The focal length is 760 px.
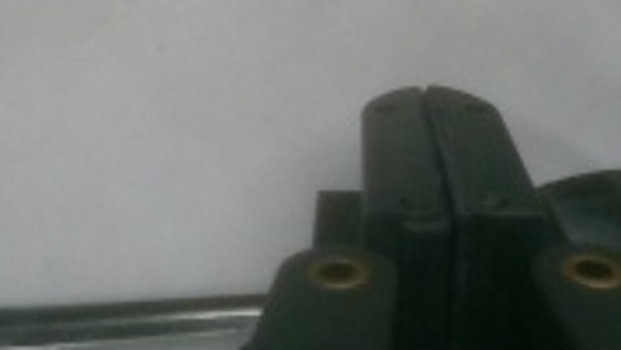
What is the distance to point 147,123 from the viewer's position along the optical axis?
0.406 feet

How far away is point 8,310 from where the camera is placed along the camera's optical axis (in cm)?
11.5

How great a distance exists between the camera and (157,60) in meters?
0.127

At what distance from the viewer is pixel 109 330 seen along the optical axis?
113 millimetres

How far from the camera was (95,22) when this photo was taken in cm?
13.1

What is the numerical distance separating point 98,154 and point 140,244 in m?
0.017

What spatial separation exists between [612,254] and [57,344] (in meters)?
0.079

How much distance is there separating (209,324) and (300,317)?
4.7cm

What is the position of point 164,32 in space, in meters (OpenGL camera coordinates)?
(-0.025, 0.024, -0.129)

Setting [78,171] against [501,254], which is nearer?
[501,254]

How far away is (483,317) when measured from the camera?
7.5 centimetres

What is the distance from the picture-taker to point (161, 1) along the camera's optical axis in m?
0.131

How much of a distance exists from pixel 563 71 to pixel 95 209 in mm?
77

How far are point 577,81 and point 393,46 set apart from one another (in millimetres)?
30

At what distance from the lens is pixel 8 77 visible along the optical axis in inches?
5.06

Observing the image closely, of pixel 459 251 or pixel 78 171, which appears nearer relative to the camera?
pixel 459 251

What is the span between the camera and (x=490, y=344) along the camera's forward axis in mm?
75

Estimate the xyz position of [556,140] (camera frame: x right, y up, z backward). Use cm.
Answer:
(3.9, 0.5, -11.6)

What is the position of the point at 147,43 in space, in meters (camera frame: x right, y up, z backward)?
(-0.028, 0.023, -0.128)

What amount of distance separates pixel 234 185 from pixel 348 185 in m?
0.018

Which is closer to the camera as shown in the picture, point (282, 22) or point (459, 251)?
point (459, 251)
